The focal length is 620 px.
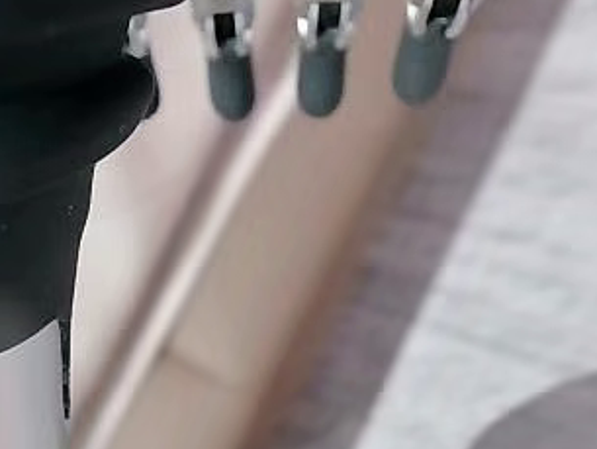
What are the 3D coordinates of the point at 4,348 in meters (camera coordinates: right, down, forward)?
(-0.031, 0.013, 0.061)

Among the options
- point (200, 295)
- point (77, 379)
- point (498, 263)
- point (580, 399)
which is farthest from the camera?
point (498, 263)

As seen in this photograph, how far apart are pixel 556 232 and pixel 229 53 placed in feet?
1.52

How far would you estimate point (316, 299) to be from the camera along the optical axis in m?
0.42

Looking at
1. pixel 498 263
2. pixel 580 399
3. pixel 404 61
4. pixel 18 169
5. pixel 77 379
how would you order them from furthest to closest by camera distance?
pixel 498 263
pixel 580 399
pixel 77 379
pixel 404 61
pixel 18 169

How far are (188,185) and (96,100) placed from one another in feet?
1.18

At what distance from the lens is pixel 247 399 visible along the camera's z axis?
392 millimetres

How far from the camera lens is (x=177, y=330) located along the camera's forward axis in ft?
1.33

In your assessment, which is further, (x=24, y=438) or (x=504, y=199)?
(x=504, y=199)

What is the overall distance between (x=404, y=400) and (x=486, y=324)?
0.10 m

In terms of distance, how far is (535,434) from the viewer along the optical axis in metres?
0.52

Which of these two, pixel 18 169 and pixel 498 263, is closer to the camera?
pixel 18 169

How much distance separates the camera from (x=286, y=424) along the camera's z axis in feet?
1.92

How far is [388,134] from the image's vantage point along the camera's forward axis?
0.45 metres

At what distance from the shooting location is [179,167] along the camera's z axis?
404mm

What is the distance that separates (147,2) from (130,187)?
33.4 cm

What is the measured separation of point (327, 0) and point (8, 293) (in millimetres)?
134

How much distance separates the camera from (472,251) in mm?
589

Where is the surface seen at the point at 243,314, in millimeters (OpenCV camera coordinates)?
(-37, 61, 409)

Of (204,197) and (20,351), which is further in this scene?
(204,197)

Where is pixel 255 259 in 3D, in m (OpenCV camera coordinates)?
(-0.030, 0.024, 0.421)

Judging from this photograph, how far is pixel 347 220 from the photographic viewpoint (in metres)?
0.43

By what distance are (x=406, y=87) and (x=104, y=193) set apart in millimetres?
239
